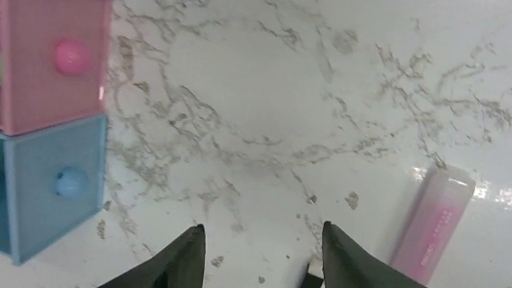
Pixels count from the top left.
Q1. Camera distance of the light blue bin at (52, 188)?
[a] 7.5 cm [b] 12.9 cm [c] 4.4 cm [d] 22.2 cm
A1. [d]

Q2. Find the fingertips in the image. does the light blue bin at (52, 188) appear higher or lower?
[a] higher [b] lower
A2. [a]

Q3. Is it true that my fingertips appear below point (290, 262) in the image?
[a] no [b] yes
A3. [a]

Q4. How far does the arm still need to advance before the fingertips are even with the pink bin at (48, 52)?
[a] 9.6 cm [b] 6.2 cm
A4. [a]

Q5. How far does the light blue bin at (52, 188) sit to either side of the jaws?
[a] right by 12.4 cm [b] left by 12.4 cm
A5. [b]

